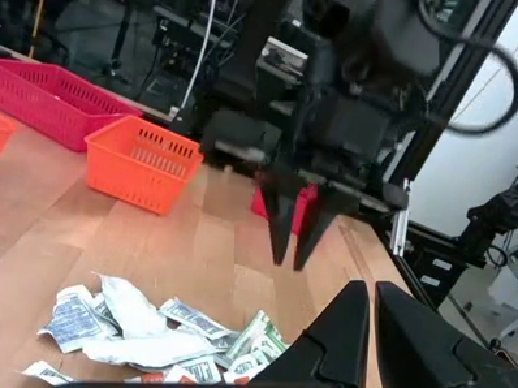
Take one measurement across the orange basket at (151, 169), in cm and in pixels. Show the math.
Real span ≈ 10.9 cm
Edges: (86, 141), (184, 181)
Apparent span = √((184 - 86)² + (181 - 141)²) = 106 px
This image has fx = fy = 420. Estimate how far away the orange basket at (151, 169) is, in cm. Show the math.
Distance from the camera = focal length · real span / apparent span = 420 · 10.9 / 106 = 43.2 cm
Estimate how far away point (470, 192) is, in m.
2.779
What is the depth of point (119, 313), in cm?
31.2
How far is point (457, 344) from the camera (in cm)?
7.0
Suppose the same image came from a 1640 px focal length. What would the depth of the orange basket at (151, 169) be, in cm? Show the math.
Distance from the camera = focal length · real span / apparent span = 1640 · 10.9 / 106 = 168.6 cm
